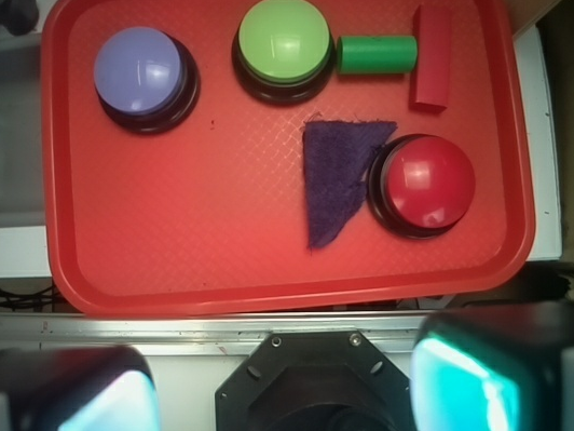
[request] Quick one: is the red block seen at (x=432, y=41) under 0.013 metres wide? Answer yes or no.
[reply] No.
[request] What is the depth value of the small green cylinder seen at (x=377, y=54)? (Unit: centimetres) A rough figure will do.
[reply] I'd estimate 29 centimetres.
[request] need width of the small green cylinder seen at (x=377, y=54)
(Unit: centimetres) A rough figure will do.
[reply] Something like 3 centimetres.
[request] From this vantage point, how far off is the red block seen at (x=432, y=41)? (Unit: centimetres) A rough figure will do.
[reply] The red block seen at (x=432, y=41) sits about 30 centimetres away.
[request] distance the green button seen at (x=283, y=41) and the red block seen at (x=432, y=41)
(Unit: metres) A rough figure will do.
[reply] Straight line: 0.13 metres.
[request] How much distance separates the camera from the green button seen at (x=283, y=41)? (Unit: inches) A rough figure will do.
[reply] Roughly 11 inches.
